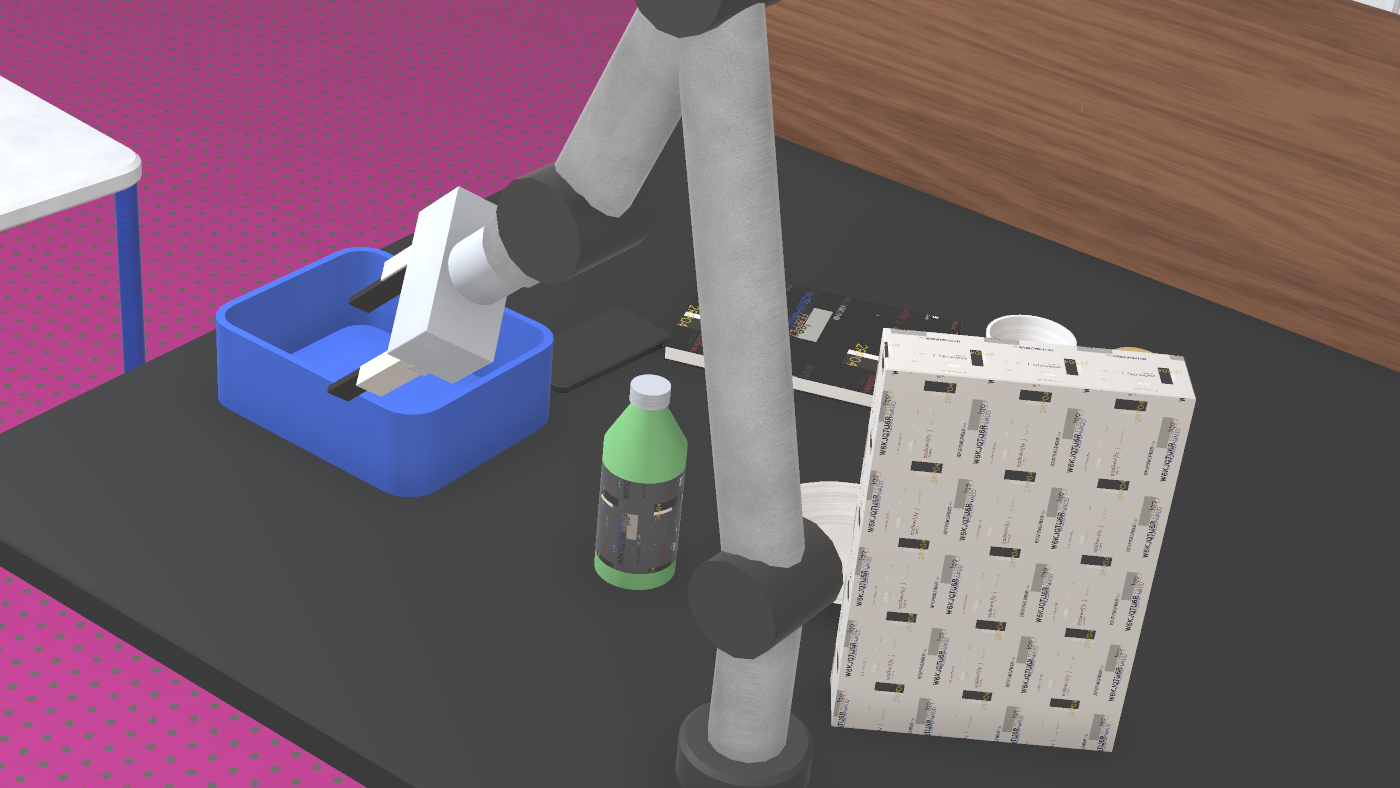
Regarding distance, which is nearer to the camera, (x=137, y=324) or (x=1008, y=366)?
(x=1008, y=366)

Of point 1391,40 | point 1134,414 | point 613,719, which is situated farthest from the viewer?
point 1391,40

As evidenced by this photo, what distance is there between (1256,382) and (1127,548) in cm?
62.0

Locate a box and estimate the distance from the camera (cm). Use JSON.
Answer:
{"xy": [1006, 537], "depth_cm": 150.3}

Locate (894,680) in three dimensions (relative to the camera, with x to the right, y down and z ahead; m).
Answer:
(0.136, 0.201, 1.570)

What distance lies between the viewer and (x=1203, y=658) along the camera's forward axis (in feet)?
5.581

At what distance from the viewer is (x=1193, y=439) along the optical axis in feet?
6.474

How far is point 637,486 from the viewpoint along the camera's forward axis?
1.662 m

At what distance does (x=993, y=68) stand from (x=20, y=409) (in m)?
1.486

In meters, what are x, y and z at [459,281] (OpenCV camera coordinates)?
(-0.160, -0.075, 1.486)

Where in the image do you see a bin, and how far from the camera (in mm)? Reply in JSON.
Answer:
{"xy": [366, 422], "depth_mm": 1774}

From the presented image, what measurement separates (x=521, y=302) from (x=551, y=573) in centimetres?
42.3

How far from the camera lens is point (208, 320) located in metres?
3.273

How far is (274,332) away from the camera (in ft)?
6.320

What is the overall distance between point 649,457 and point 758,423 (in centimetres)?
28.3

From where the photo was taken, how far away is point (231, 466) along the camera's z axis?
180.6cm

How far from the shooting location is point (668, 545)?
5.587ft

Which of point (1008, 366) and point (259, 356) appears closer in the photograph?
point (1008, 366)

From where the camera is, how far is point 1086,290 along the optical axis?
2196 mm
